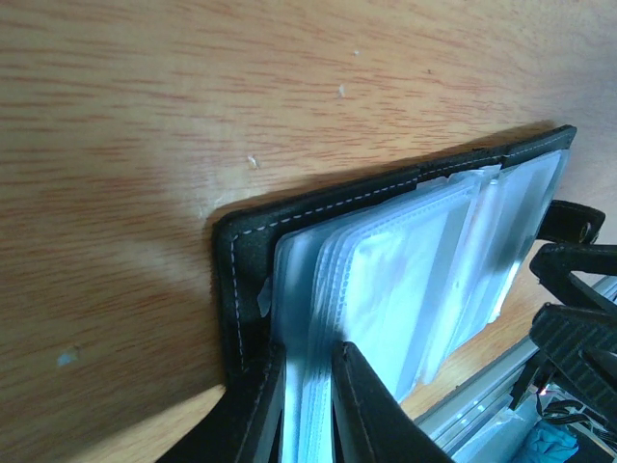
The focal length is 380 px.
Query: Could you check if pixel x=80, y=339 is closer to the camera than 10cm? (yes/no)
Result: Yes
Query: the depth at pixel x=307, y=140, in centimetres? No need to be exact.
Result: Pixel x=307, y=140 lies at roughly 8cm from the camera.
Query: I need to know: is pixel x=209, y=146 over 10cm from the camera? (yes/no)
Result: No
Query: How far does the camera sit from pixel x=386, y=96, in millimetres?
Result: Pixel x=386, y=96 sits 84mm from the camera.
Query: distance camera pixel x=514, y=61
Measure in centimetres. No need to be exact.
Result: Measured from the camera, pixel x=514, y=61 is 11cm away.
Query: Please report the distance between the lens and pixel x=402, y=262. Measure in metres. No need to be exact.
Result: Looking through the camera, pixel x=402, y=262 is about 0.10m away.
